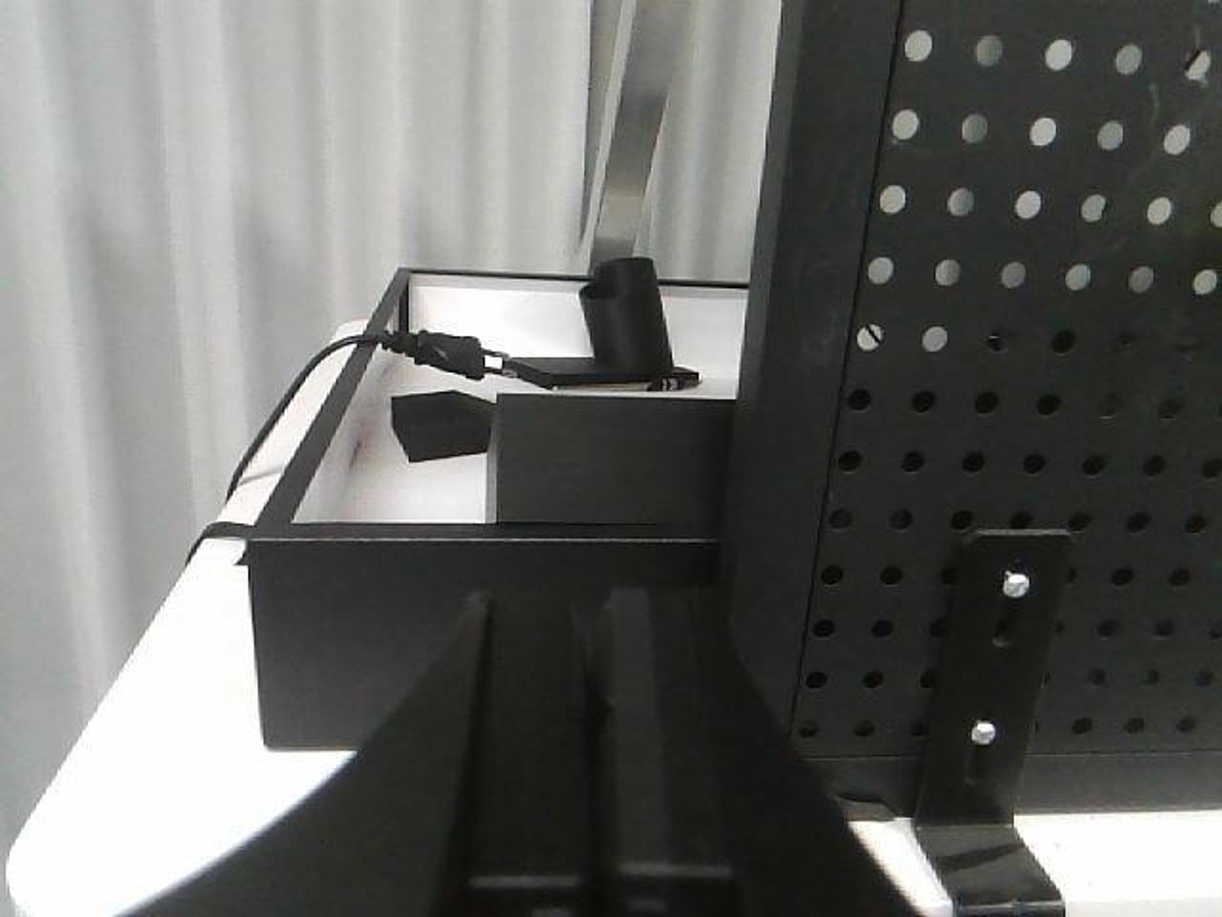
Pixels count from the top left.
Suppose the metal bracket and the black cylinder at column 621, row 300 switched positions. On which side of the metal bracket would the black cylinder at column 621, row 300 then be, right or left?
right
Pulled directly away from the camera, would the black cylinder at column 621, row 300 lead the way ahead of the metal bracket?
yes
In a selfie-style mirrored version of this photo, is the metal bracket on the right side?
no
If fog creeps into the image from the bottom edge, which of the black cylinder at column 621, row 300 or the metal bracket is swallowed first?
the metal bracket
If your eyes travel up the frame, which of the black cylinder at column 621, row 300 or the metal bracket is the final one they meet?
the black cylinder
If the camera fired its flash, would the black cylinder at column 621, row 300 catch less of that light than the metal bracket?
yes
